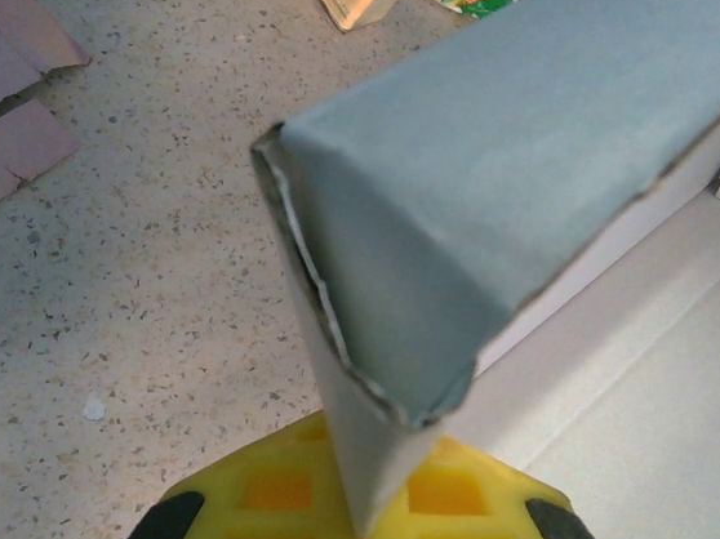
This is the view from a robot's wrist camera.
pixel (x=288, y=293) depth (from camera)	10 in
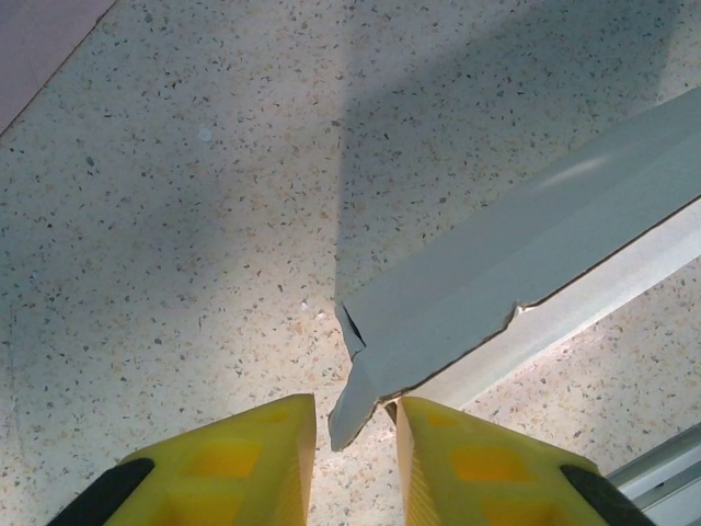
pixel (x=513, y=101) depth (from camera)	10 in
